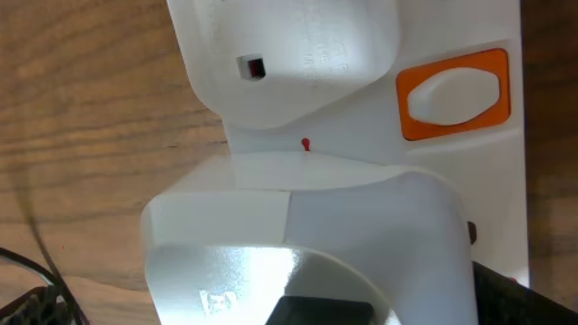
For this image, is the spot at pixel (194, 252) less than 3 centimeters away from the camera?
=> nope
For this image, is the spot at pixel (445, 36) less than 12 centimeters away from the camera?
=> yep
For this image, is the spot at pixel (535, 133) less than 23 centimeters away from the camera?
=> yep
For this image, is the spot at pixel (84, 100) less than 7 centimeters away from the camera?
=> nope
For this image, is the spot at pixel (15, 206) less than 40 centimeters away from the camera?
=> yep
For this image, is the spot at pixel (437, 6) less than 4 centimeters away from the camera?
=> nope
